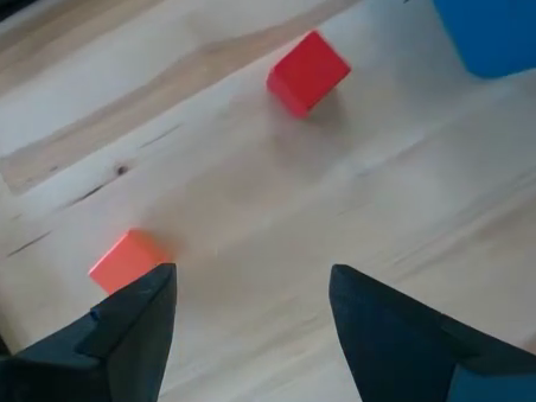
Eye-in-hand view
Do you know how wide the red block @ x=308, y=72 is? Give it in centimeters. 3.6cm
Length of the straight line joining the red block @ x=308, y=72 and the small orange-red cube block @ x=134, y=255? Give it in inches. 5.1in
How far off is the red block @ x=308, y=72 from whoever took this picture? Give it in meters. 0.195m
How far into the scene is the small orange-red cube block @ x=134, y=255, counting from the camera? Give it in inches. 7.9in
